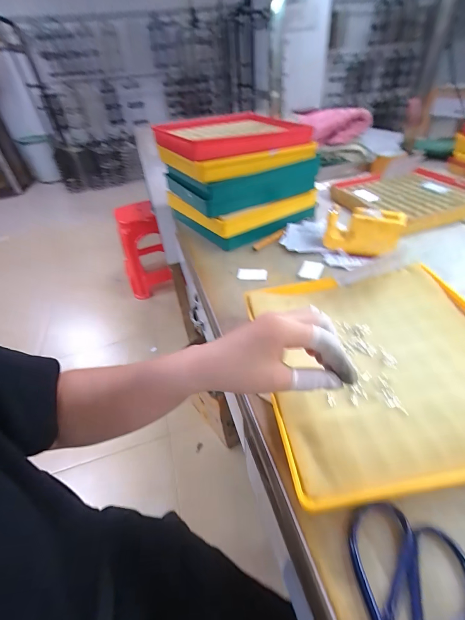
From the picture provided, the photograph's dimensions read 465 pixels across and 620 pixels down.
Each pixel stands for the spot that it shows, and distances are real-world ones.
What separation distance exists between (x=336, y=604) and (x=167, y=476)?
2.986 feet

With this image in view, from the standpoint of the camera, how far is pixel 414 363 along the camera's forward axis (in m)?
0.316

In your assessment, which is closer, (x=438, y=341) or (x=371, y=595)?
(x=371, y=595)

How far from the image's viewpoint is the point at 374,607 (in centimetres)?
19.7

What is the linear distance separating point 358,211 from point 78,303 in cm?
185.6

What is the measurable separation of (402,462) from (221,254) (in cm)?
47.9

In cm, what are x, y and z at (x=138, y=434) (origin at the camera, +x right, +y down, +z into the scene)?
(-35.3, 46.6, 106.7)

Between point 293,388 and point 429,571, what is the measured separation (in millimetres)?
163

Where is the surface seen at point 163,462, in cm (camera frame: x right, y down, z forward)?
(-24.3, 54.0, 100.9)

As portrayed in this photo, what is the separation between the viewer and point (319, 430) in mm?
269

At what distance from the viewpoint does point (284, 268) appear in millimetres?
526

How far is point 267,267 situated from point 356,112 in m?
0.740

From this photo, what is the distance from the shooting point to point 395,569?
8.32 inches

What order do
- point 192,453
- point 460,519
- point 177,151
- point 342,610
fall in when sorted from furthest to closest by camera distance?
1. point 192,453
2. point 177,151
3. point 460,519
4. point 342,610

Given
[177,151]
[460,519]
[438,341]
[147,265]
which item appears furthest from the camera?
[147,265]

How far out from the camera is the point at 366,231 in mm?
518

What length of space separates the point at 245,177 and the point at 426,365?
1.424 feet

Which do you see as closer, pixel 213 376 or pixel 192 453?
pixel 213 376

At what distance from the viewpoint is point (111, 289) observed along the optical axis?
1.834m

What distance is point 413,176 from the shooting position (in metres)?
0.765

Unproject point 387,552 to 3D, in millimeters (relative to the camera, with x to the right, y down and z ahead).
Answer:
(119, 187, 219)

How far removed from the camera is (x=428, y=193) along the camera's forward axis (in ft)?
2.348

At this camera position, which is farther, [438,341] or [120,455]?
[120,455]
